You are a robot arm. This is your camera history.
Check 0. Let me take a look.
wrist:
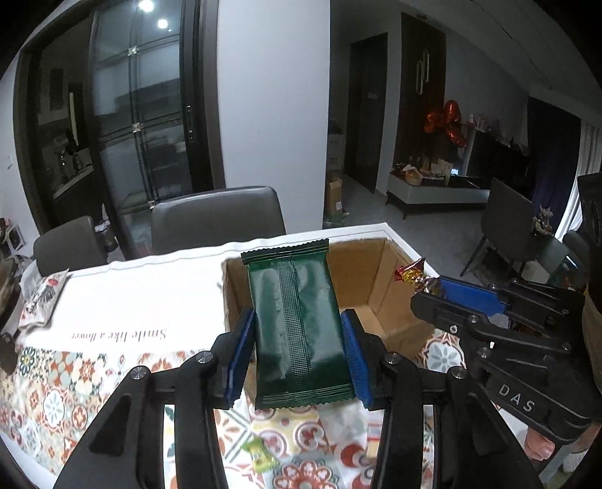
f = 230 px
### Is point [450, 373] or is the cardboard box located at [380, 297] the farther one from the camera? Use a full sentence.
Depth comparison of point [450, 373] and the cardboard box located at [380, 297]: the farther is the cardboard box located at [380, 297].

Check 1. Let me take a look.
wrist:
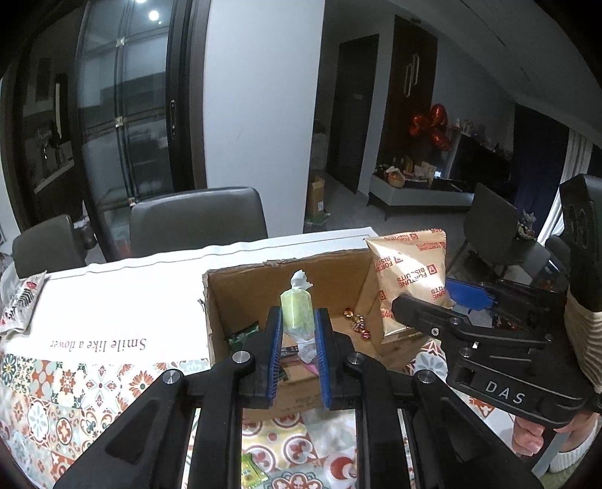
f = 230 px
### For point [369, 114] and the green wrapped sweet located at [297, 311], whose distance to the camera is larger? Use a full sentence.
Of point [369, 114] and the green wrapped sweet located at [297, 311], the more remote from the camera is point [369, 114].

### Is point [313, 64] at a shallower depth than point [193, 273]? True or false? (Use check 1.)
false

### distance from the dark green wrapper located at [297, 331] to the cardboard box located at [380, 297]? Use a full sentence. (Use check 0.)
A straight line from the dark green wrapper located at [297, 331] to the cardboard box located at [380, 297] would be 0.9 feet long.

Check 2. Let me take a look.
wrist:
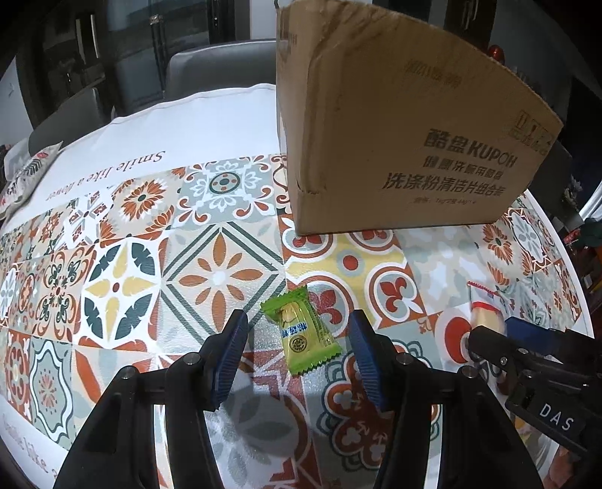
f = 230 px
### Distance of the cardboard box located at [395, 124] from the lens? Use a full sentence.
Looking through the camera, the cardboard box located at [395, 124] is about 0.3 feet away.

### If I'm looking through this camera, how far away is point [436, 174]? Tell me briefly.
The photo places point [436, 174] at a depth of 0.4 feet.

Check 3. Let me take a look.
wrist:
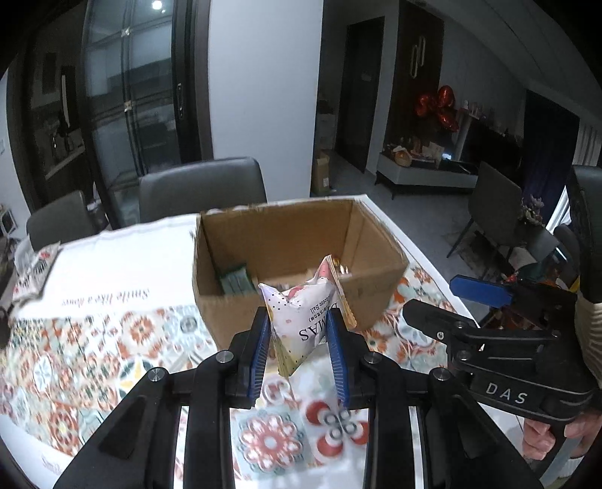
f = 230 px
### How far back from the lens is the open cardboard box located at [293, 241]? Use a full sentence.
In this image, the depth of the open cardboard box located at [293, 241] is roughly 1.2 feet.

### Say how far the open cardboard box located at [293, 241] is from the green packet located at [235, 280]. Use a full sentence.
The Euclidean distance from the open cardboard box located at [293, 241] to the green packet located at [235, 280] measures 0.4 feet.

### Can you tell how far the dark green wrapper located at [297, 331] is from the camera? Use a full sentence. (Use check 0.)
The z-distance from the camera to the dark green wrapper located at [297, 331] is 0.4 feet.

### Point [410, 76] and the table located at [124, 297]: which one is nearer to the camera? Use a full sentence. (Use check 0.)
Measured from the camera, the closer of point [410, 76] and the table located at [124, 297] is the table located at [124, 297].

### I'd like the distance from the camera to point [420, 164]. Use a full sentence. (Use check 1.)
Judging by eye, point [420, 164] is 7.5 feet from the camera.

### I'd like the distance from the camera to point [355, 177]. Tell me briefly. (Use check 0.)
Along the camera's viewing axis, point [355, 177] is 10.3 feet out.

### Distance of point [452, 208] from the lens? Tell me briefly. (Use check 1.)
The distance between the lens and point [452, 208] is 8.7 feet.

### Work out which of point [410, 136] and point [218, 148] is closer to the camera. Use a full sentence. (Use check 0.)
Comparing how far point [410, 136] and point [218, 148] are from the camera, the nearer is point [218, 148].

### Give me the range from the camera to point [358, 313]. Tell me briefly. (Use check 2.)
The photo places point [358, 313] at a depth of 0.4 feet.

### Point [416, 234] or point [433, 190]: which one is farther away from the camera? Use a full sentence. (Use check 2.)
Ranking point [416, 234] and point [433, 190] by depth, the farther comes out as point [416, 234].

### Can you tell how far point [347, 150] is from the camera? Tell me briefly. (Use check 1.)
Point [347, 150] is at a depth of 9.1 feet.

